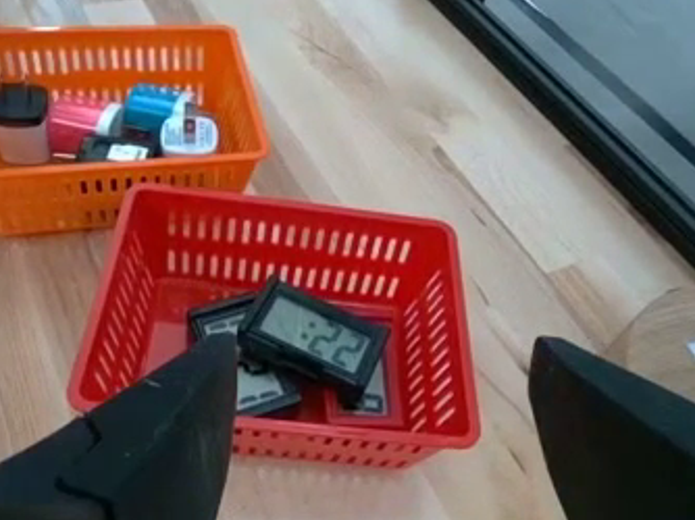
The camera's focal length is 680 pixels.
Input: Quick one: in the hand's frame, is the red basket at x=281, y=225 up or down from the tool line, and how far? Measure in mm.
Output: down 46
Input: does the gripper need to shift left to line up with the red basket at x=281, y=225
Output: Yes
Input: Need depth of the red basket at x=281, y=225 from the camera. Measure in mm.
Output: 321
